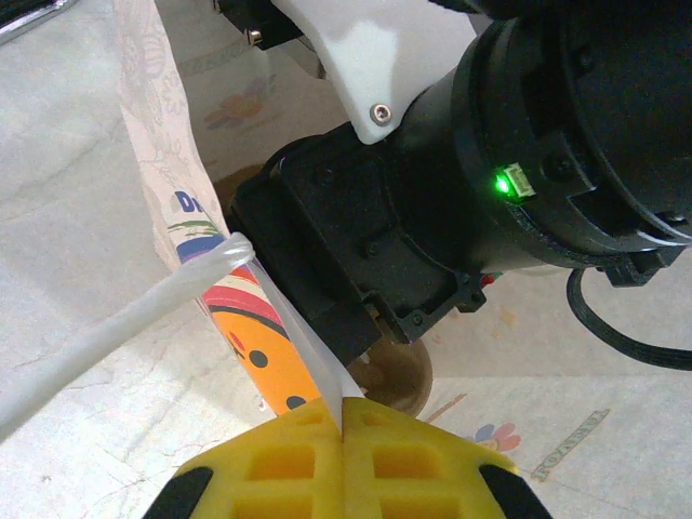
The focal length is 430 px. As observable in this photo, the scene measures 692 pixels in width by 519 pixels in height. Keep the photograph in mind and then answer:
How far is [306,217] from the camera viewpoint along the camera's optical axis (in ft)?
0.369

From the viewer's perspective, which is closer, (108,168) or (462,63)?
(462,63)

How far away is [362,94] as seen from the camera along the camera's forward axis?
0.114 metres

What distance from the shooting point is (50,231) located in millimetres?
292

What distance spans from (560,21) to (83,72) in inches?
14.35

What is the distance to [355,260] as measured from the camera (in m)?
0.115

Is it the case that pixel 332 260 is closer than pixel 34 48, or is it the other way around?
pixel 332 260

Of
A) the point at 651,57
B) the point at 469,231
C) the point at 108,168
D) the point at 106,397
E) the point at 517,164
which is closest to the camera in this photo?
the point at 651,57

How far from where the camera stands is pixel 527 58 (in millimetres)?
77

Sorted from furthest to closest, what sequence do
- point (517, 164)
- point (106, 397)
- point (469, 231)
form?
point (106, 397) → point (469, 231) → point (517, 164)

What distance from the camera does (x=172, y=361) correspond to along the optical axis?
29.8 cm

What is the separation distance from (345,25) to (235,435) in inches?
10.81

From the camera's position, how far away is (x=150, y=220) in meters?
0.319

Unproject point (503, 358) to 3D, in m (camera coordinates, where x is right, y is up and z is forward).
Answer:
(0.141, -0.084, 0.364)

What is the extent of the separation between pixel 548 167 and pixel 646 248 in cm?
2.7

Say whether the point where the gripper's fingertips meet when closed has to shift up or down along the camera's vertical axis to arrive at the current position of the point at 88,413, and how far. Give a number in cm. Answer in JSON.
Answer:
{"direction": "down", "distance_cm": 6.4}

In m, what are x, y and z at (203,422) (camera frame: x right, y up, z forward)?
(-0.095, -0.113, 0.295)

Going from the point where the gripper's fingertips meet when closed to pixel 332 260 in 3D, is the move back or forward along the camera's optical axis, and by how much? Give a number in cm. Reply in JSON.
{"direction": "forward", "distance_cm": 2.2}

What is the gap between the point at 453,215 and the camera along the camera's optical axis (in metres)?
0.105

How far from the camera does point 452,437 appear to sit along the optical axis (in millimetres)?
72

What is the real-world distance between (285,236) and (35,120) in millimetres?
292

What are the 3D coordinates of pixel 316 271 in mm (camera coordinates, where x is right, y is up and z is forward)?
(-7, -3, 126)

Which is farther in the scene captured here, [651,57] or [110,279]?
[110,279]

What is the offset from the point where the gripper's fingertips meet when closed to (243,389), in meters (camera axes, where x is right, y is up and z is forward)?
(-0.071, -0.059, 0.217)

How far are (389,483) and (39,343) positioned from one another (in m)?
0.295

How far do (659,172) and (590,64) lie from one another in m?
0.021

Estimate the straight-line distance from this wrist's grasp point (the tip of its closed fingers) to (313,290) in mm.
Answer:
43
